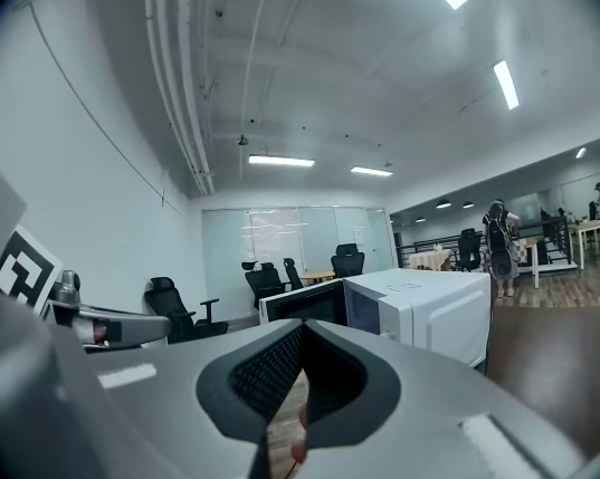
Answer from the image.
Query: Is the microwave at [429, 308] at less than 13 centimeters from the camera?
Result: no
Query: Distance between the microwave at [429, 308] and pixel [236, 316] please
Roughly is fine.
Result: 3.74 meters
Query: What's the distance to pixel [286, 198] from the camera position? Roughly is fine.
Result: It's 4.08 meters away.
